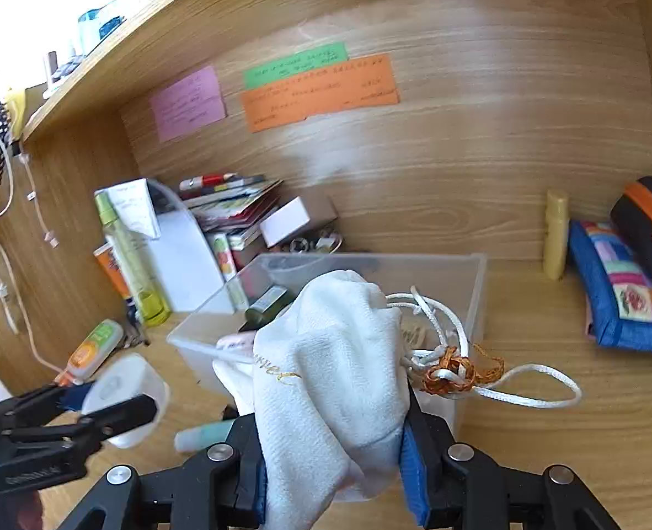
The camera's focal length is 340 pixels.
**Question:** depth from camera for the surface at x=163, y=467
Tell me briefly.
**Answer:** 239 millimeters, roughly.

**Question:** The surface at x=473, y=32 vs the surface at x=146, y=317, which is nearer the lens? Tell me briefly.
**Answer:** The nearer one is the surface at x=473, y=32.

**Question:** Would the surface at x=510, y=460 be farther from the viewpoint than the surface at x=570, y=64?
**Answer:** No.

**Question:** Guess how far the surface at x=145, y=354 is from the lens. Tell me briefly.
**Answer:** The camera is 410 millimeters from the surface at x=145, y=354.

**Question:** So how far away from us is the surface at x=154, y=315 in this picture? Tell me briefly.
**Answer:** 477 millimeters from the camera.

**Question:** What's the straight distance from the surface at x=146, y=317 over to the surface at x=163, y=467? Tell me briefly.
**Answer:** That's roughly 282 millimeters.

